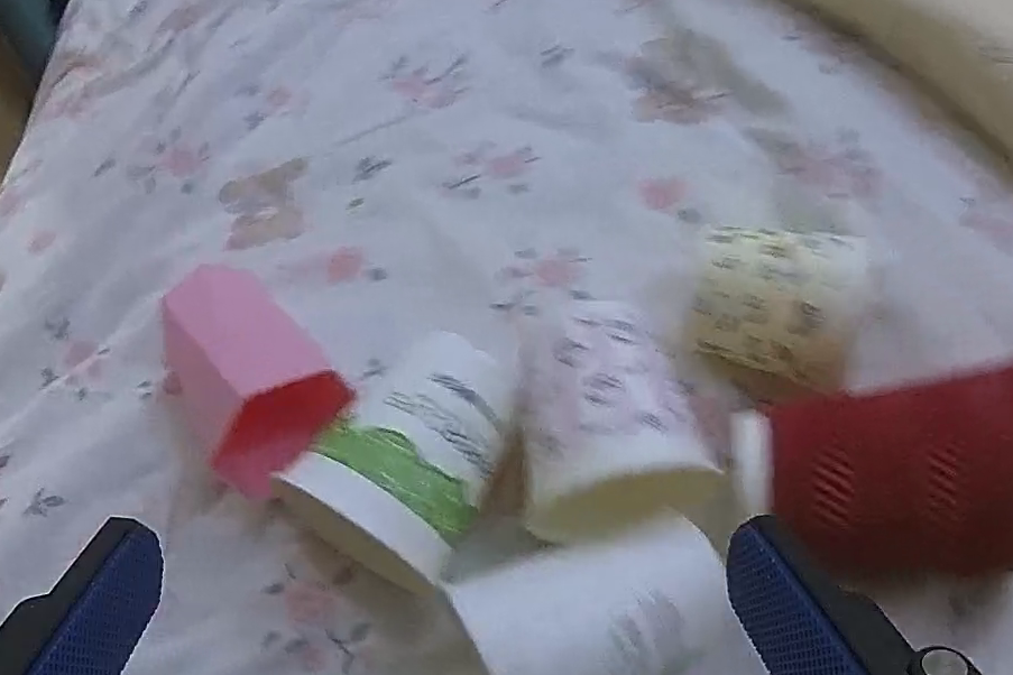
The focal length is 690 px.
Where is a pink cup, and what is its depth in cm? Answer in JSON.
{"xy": [254, 389], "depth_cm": 23.7}
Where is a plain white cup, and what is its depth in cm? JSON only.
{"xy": [585, 630], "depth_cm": 18.4}
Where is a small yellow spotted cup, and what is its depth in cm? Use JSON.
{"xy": [781, 305], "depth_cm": 23.6}
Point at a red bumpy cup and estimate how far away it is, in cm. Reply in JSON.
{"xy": [927, 473], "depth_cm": 17.9}
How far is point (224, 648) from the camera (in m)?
0.253
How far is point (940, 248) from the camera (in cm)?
26.9
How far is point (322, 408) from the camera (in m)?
0.257
